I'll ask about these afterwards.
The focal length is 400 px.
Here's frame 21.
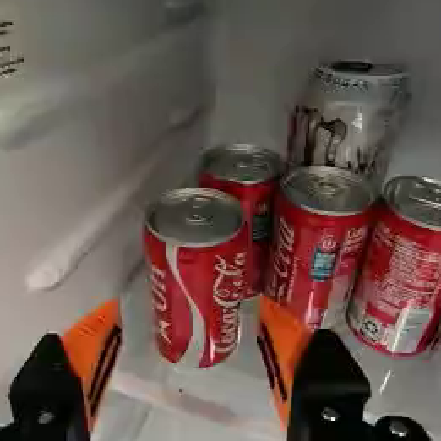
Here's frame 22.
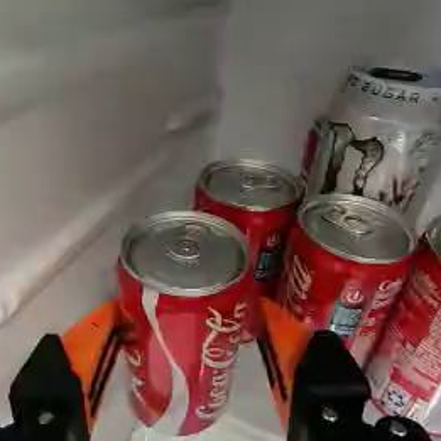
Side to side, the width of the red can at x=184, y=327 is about 2.0 inches.
